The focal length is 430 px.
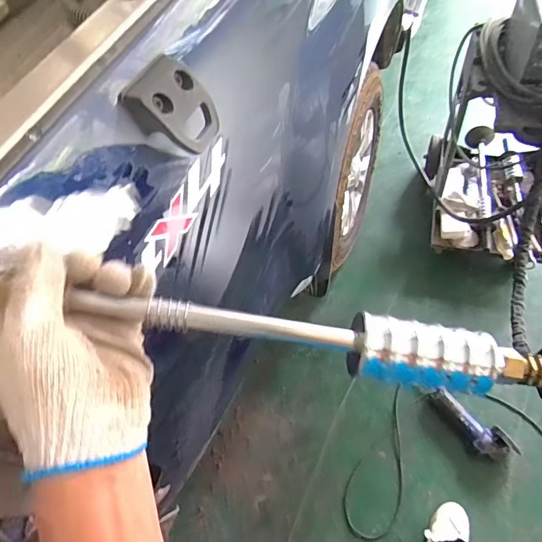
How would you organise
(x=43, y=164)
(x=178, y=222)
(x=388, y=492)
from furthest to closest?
1. (x=388, y=492)
2. (x=178, y=222)
3. (x=43, y=164)

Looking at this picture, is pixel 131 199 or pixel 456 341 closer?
pixel 456 341

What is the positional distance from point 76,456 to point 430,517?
1.313 m

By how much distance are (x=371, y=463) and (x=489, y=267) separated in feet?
2.624

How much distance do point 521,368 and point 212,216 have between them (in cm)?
39.5

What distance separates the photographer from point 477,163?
164.0 centimetres

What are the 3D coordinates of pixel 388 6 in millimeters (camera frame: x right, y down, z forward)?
(311, -698, 1097)

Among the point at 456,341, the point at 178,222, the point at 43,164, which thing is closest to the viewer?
the point at 456,341

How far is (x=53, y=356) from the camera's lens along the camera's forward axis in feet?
0.771

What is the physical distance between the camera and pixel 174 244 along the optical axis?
49.6 cm

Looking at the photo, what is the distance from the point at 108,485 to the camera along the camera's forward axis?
0.817 feet

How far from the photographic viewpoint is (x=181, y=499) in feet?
4.350

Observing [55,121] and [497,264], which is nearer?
[55,121]

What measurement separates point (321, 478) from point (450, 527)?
1.272 feet

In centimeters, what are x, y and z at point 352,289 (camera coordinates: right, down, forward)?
(32.3, 7.1, 164.4)

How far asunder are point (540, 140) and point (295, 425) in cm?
112.1

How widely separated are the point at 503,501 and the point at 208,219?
126.4cm

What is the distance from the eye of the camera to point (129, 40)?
15.87 inches

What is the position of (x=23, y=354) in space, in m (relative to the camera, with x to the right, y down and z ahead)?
(-0.128, 0.043, 0.233)

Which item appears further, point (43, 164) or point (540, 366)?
point (43, 164)

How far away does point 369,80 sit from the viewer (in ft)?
3.996

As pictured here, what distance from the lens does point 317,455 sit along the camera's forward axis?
1.399 metres

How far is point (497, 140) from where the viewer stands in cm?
159.4
